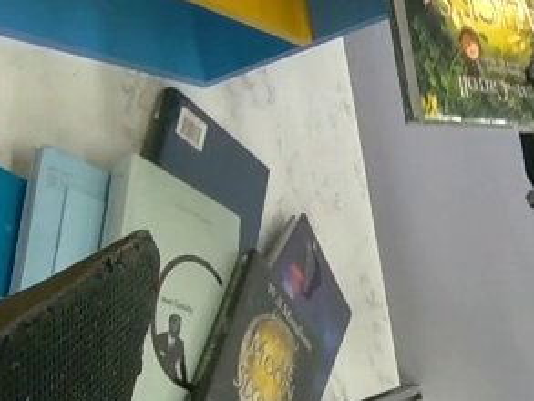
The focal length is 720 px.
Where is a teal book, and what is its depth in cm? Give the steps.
Location: (62, 217)
Edge pixels: (22, 216), (101, 231)
Span in the image = sqrt((101 - 22)^2 + (231 - 216)^2) = 80 px
Real span: about 5.7 cm
Distance = focal length * real span / span in the image = 720 * 5.7 / 80 = 51.3 cm
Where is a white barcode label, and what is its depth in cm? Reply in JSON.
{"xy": [192, 128], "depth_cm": 67.1}
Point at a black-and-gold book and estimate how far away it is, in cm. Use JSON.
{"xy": [476, 17], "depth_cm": 38.6}
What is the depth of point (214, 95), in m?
0.749
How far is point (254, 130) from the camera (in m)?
0.795
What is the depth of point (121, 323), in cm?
12.6
